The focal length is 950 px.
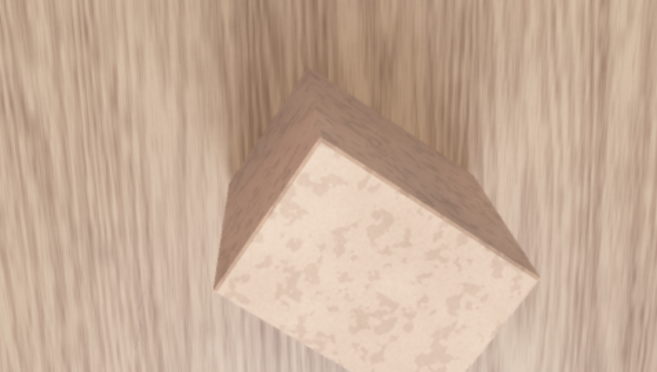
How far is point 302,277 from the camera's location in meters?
0.220

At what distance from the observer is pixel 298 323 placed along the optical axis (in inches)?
8.81

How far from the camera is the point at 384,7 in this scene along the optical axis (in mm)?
282

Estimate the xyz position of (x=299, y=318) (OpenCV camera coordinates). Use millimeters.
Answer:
(-7, 31, 223)

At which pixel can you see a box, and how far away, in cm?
(368,245), 21.8 cm

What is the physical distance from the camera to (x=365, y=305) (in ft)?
0.732

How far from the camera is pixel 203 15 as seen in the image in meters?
0.280

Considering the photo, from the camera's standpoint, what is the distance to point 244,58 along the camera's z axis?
0.933ft

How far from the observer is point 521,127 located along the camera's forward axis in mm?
296

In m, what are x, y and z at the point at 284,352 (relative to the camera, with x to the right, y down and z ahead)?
(-0.015, 0.055, 0.316)

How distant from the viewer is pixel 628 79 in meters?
0.293
